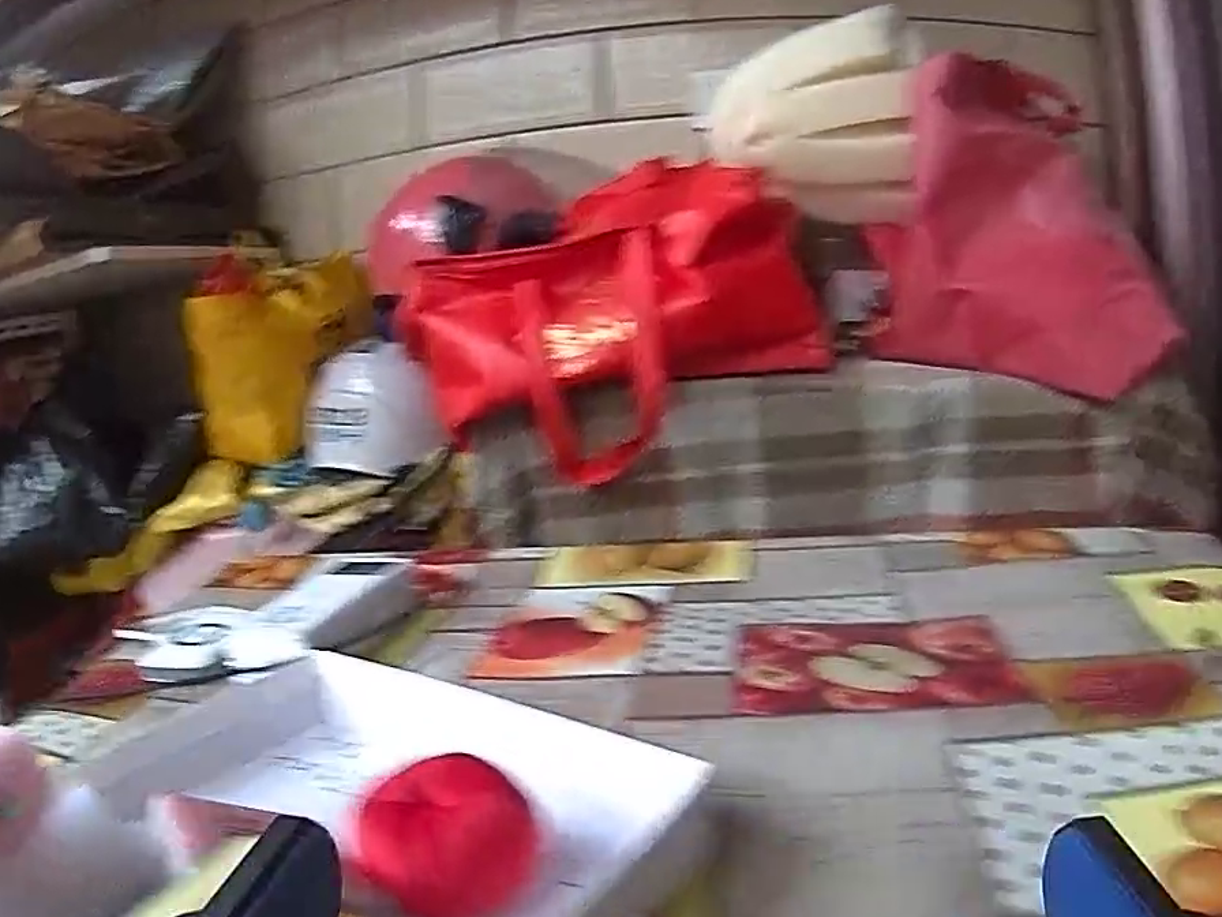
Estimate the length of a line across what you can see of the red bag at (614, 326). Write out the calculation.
Physical size ~ 37.8 cm
Edge pixels: (436, 406), (790, 248)
Size in pixels = sqrt((790 - 436)**2 + (406 - 248)**2) = 388 px
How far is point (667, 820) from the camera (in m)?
0.275
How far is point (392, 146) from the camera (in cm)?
103.1
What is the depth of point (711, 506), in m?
0.796
